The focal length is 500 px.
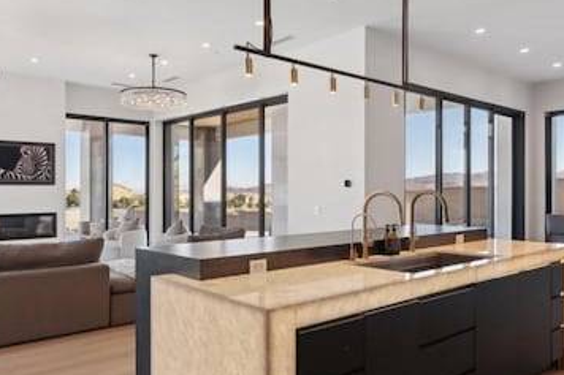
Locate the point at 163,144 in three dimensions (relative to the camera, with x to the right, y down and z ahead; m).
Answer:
(-2.61, -0.93, 10.62)

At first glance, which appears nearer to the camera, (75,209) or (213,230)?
(213,230)

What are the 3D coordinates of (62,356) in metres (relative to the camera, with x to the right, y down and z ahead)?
(-1.76, 1.36, 3.73)

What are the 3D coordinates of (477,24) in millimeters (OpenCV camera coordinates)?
(2338, -1988, 6542)

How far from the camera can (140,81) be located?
9.33m

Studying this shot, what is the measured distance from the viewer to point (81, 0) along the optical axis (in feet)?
17.1

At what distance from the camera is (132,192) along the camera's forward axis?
33.7 feet

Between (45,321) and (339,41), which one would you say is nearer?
(45,321)

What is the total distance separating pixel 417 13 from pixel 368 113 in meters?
1.23

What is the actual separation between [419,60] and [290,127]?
1.98 metres

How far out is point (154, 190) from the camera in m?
10.5

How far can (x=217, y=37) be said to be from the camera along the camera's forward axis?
263 inches

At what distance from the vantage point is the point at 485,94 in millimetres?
8777

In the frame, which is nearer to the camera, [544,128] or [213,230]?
[213,230]

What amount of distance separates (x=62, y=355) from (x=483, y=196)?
768 centimetres

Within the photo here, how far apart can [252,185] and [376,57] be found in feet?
10.6

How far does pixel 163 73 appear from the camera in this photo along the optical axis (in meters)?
8.80

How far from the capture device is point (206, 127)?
32.2 ft

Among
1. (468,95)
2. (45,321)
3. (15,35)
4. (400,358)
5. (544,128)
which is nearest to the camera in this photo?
(400,358)

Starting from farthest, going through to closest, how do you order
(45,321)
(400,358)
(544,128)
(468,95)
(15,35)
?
1. (544,128)
2. (468,95)
3. (15,35)
4. (45,321)
5. (400,358)

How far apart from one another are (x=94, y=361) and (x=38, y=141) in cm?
613

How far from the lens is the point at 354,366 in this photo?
212 centimetres

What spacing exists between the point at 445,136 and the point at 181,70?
448 centimetres
